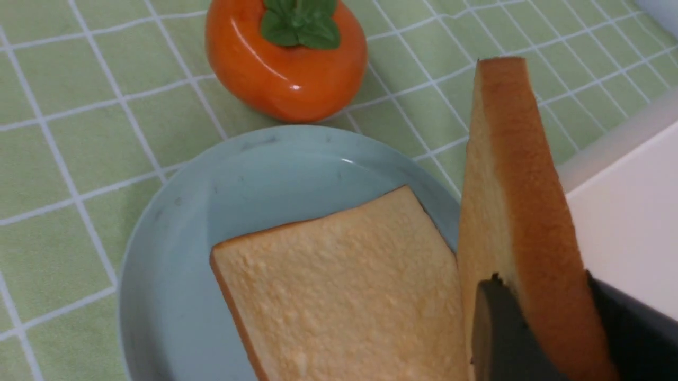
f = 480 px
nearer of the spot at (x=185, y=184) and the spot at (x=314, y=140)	the spot at (x=185, y=184)
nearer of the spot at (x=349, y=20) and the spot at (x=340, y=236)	the spot at (x=340, y=236)
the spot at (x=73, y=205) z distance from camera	22.9 centimetres
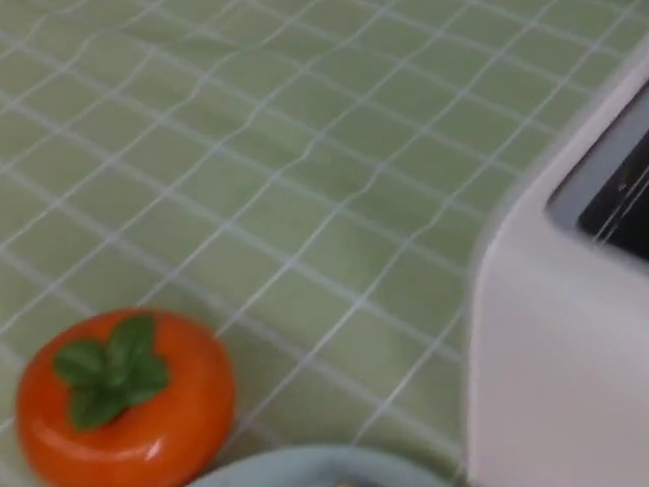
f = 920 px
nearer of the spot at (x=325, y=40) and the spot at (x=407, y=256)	the spot at (x=407, y=256)
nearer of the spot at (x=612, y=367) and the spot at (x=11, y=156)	the spot at (x=612, y=367)
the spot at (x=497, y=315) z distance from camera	26.8 centimetres
